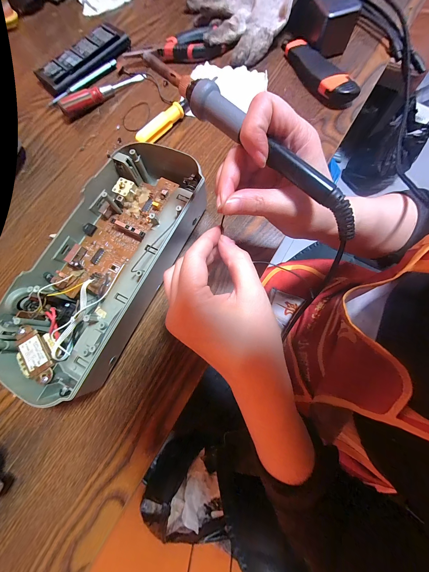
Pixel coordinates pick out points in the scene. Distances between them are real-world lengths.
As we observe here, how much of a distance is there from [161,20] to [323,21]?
268 mm

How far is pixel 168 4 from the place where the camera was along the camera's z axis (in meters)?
0.381

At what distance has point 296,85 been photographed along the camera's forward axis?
1.085 feet

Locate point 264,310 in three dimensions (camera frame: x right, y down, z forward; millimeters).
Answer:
(32, 16, 139)

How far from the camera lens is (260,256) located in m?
0.270

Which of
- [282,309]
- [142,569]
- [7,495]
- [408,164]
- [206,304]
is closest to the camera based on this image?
[206,304]

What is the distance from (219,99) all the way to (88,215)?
194mm

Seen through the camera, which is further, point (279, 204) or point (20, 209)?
point (20, 209)

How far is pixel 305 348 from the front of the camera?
0.343 meters

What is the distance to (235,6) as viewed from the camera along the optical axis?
0.336 meters

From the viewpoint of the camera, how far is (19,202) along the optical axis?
0.301 m

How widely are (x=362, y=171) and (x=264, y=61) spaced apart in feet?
3.126

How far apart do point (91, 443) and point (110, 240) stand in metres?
0.218

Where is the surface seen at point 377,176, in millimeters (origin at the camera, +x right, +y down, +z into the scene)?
(758, -508, 1002)

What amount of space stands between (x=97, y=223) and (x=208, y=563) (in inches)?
43.32

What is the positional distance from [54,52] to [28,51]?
5.1 centimetres

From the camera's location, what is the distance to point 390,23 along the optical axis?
1.094 feet

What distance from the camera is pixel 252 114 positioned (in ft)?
0.422

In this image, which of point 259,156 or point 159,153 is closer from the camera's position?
point 259,156

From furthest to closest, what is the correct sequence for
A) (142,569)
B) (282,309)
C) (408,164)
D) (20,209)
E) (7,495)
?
(408,164) → (142,569) → (282,309) → (20,209) → (7,495)

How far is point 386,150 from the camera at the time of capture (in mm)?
936

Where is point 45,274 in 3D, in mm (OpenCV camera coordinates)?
(-185, -12, 236)

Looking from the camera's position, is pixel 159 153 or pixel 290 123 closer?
pixel 290 123
